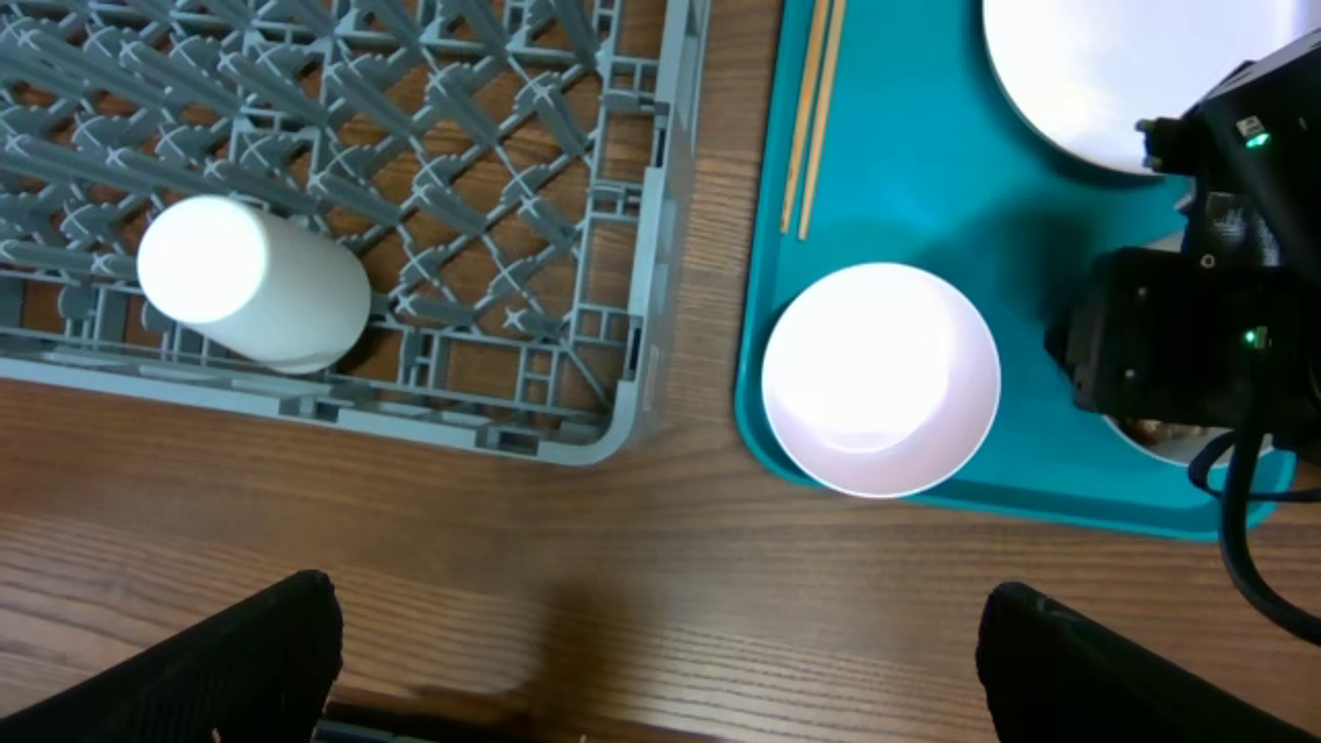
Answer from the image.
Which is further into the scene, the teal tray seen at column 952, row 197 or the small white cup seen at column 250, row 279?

It would be the teal tray.

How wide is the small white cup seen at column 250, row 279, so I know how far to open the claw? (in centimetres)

The small white cup seen at column 250, row 279: about 6.2 cm.

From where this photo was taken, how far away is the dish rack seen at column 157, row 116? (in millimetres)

Somewhere near 403 mm.

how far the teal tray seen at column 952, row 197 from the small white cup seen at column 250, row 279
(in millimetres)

It comes to 360 mm.

